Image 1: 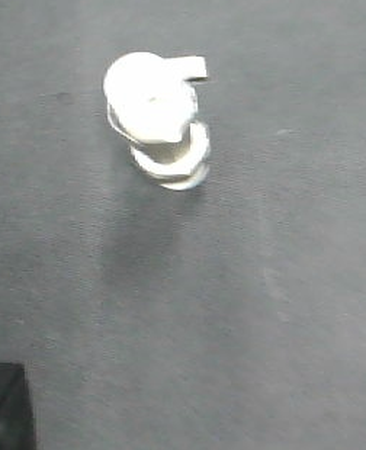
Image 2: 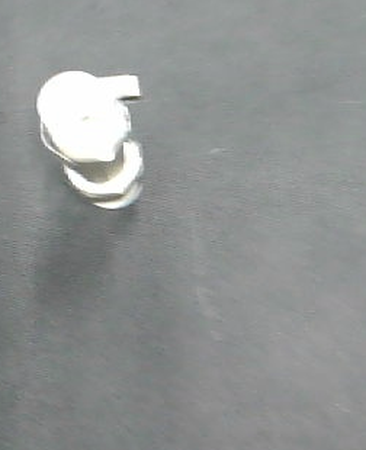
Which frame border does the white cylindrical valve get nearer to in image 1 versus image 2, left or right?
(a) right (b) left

a

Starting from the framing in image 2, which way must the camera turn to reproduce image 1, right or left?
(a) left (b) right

a

